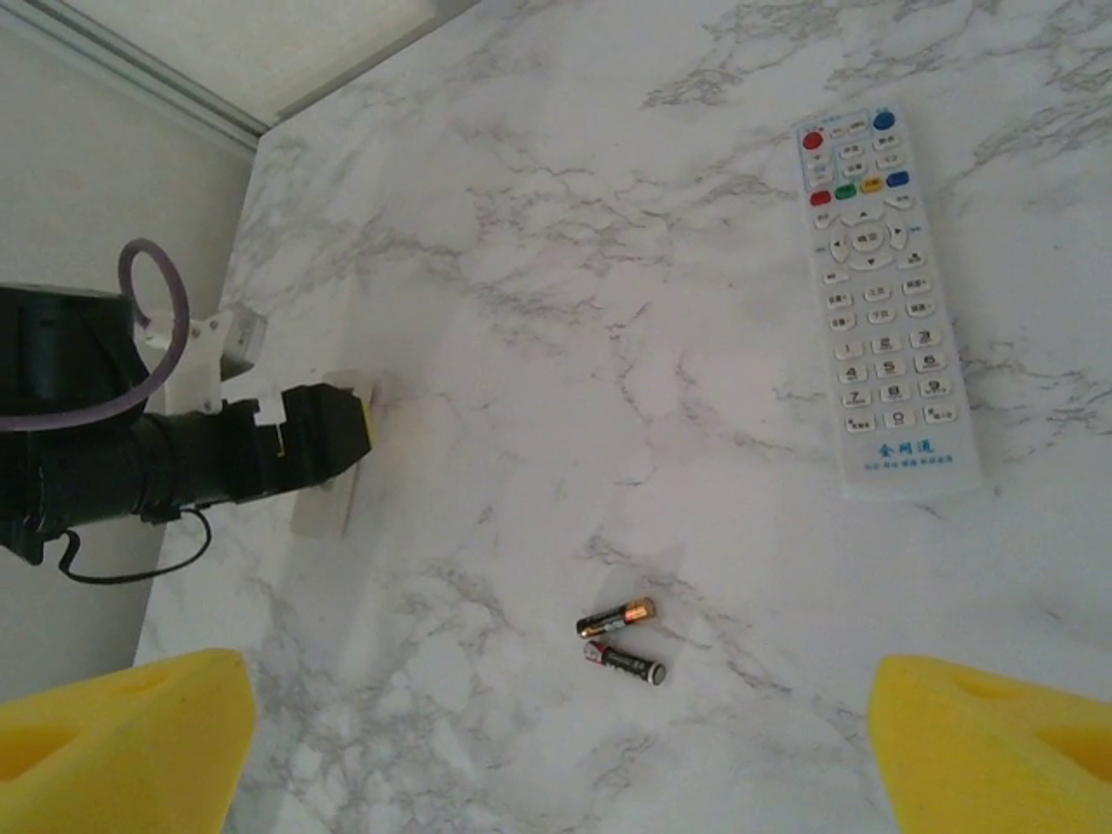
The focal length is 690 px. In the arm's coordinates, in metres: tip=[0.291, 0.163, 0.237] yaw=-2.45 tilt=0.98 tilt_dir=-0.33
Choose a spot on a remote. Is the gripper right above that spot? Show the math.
Remote: pixel (897, 386)
Where the gripper would land: (925, 681)
Offset right in the image ≈ 0.014 m (as if seen from straight overhead; perspective puts the point's pixel left of the landing spot)
Offset up in the image ≈ 0.108 m
Image right, in the arm's axes = (cos(yaw), sin(yaw)) = (cos(-2.45), sin(-2.45)) = (-0.770, -0.638)
Image up, in the arm's axes = (-sin(yaw), cos(yaw)) = (0.638, -0.770)
Move = offset right × image right + offset up × image up = 0.014 × (-0.770, -0.638) + 0.108 × (0.638, -0.770) = (0.058, -0.092) m
Goal = tip + move = (0.291, 0.163) + (0.058, -0.092) = (0.349, 0.071) m
Length of the move = √(0.058² + (-0.092)²) = 0.109 m
Lined up (within 0.02 m)? 0.109 ≥ 0.02, so no
